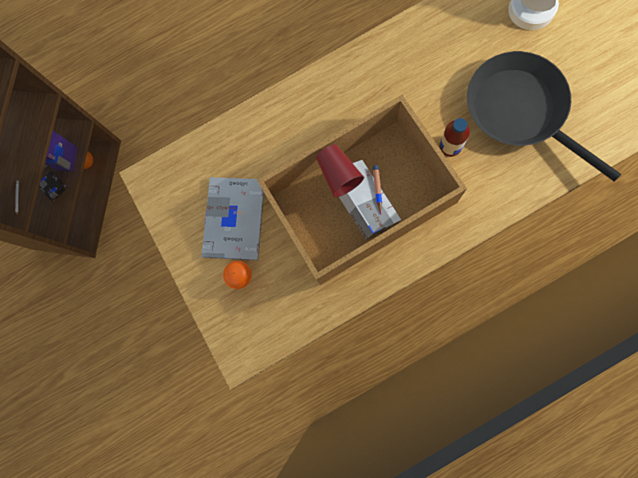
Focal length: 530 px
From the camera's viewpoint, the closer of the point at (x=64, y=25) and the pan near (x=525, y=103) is the pan near (x=525, y=103).
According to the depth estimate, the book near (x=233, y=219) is 4.2 ft from the camera.
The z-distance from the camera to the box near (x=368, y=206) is 4.0 ft.
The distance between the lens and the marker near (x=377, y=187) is 4.0 ft.
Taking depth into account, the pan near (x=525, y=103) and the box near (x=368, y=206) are 1.6 ft apart.
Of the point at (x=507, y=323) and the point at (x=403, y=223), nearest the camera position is the point at (x=403, y=223).
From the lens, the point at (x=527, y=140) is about 4.1 ft away.
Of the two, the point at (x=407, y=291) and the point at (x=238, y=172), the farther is the point at (x=407, y=291).
